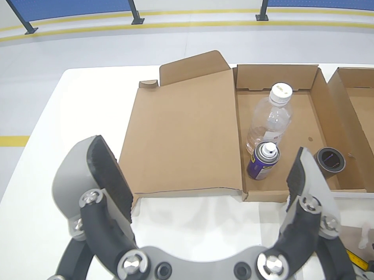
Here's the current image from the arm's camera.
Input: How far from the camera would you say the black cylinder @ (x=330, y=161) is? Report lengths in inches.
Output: Close to 13.8 in.
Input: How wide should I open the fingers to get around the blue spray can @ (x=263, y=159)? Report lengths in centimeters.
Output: About 4.4 cm across.
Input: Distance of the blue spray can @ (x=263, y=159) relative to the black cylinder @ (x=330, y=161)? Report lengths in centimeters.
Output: I get 14.3 cm.
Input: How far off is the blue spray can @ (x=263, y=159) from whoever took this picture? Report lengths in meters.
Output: The blue spray can @ (x=263, y=159) sits about 0.316 m away.
